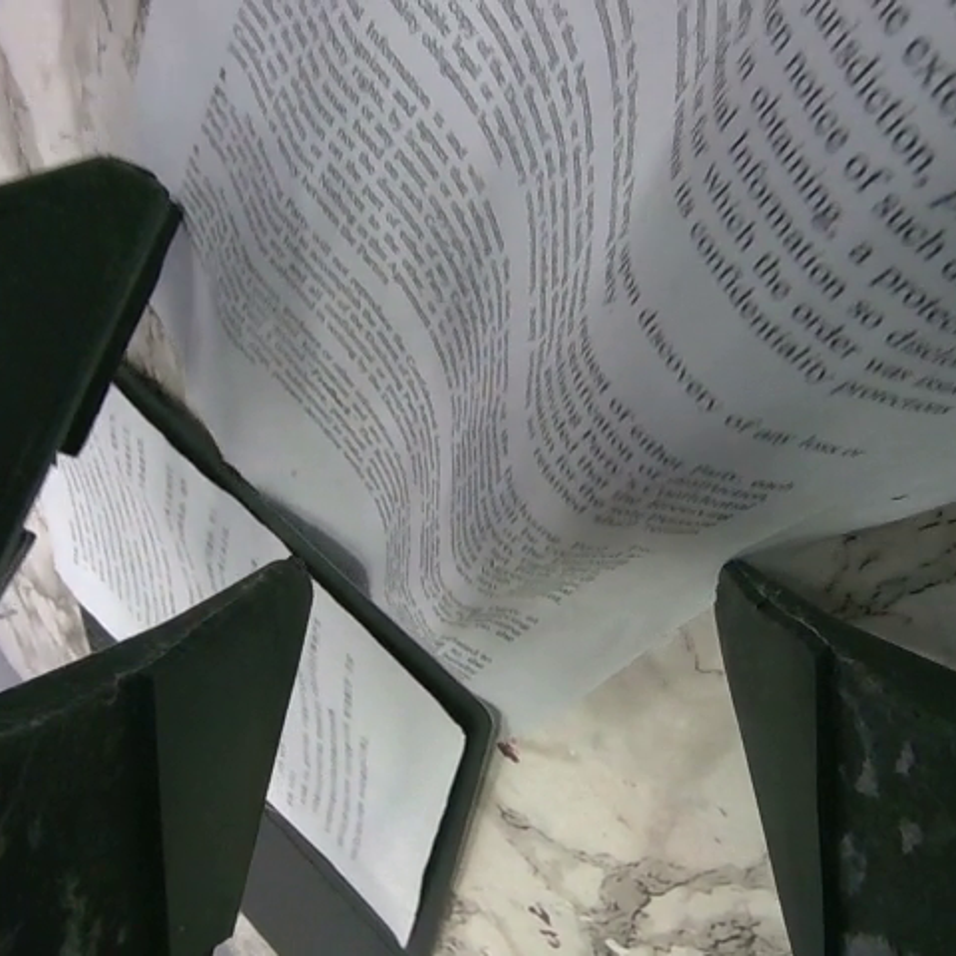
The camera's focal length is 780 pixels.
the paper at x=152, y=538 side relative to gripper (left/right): left
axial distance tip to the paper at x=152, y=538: 0.119 m
